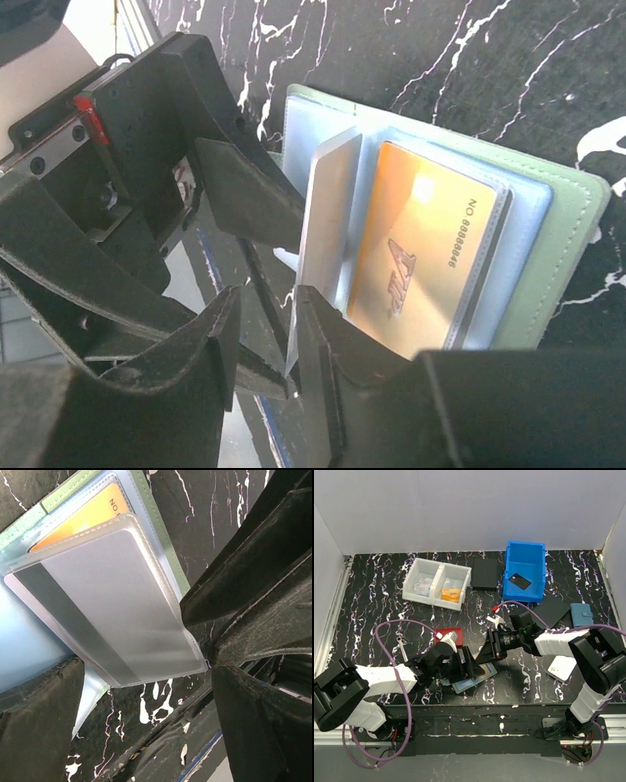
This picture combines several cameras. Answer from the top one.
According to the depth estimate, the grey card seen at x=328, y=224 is 170 millimeters from the camera.
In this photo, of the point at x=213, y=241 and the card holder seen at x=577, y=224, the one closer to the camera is the card holder seen at x=577, y=224.
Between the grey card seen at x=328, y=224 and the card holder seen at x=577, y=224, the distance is 82 millimeters.
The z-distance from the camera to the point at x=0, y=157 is 132 millimeters.
